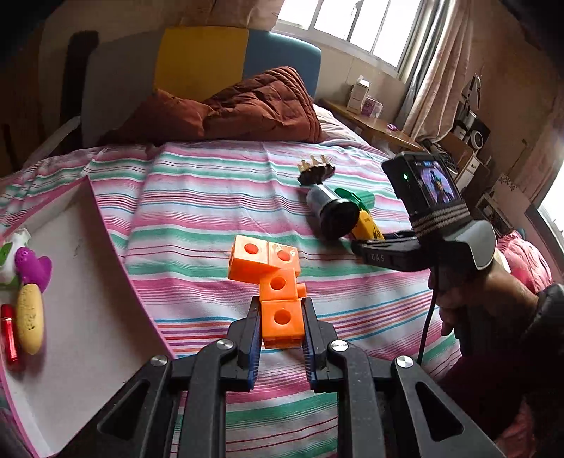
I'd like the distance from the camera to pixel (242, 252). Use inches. Approximately 4.4 in.
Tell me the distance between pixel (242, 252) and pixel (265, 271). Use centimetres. The distance is about 1.6 cm.
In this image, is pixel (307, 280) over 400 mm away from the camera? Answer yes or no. no
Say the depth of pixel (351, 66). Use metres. Depth: 0.986 m.
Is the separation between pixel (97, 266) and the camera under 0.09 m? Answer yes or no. no
